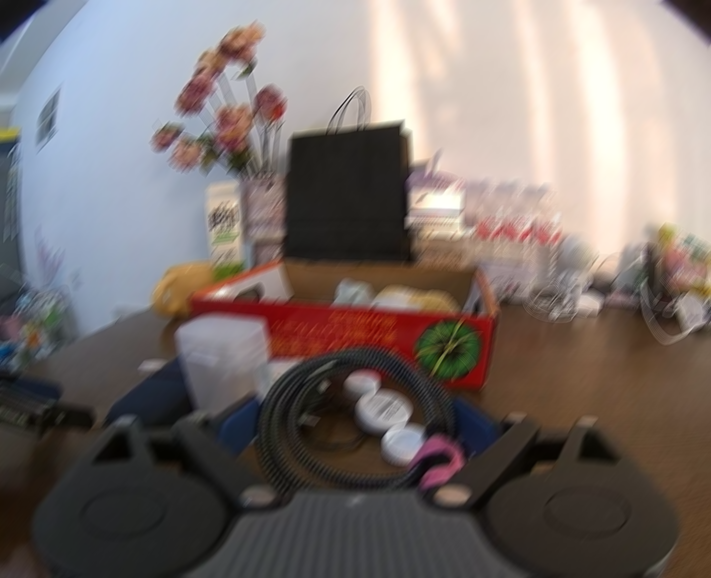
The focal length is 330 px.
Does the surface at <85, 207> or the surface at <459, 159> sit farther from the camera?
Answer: surface at <85, 207>
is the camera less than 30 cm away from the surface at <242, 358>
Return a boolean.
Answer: true
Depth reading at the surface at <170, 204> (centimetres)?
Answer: 90.4
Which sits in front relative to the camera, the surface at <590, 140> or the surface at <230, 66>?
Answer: surface at <590, 140>
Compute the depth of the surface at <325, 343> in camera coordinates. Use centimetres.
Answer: 32.0
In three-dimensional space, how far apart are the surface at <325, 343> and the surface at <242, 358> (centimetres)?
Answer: 12.2
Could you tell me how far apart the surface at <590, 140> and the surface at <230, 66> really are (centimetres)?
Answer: 96.5
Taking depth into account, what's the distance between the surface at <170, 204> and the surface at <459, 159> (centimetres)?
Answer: 87.2
